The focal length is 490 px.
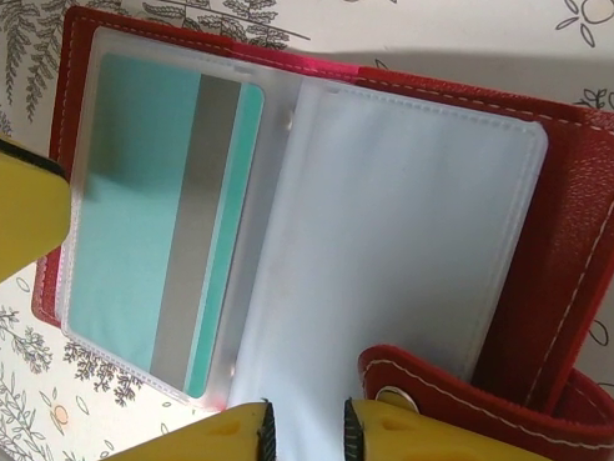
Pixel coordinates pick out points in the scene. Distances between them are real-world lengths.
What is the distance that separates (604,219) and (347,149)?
0.165ft

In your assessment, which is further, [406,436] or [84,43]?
[84,43]

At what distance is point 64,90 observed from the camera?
0.487 feet

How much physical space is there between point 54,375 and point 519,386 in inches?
6.54

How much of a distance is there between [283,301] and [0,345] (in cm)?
14.6

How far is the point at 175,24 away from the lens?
0.139 metres

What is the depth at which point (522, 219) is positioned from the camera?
8.8 cm

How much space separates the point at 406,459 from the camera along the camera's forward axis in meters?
0.069

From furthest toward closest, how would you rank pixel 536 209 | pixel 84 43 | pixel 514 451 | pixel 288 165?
pixel 84 43 > pixel 288 165 > pixel 536 209 > pixel 514 451

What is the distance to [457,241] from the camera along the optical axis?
9.3 centimetres

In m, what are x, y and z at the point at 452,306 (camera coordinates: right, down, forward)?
(0.028, 0.015, 0.094)

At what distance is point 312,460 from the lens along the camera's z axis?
11.3 centimetres

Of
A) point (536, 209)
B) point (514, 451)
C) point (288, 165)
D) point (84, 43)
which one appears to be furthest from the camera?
point (84, 43)

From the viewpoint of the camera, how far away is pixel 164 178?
13.0 centimetres

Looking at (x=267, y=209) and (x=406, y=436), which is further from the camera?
(x=267, y=209)

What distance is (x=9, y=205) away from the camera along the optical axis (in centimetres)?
9.7

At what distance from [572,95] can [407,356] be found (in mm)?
62

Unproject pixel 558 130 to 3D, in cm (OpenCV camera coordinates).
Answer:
(4.6, -1.8, 8.9)

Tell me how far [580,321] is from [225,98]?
9.1cm

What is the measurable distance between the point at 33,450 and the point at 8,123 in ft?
0.429

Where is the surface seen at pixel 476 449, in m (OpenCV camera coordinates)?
(0.024, 0.031, 0.069)

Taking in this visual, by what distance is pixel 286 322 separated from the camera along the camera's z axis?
0.386 ft
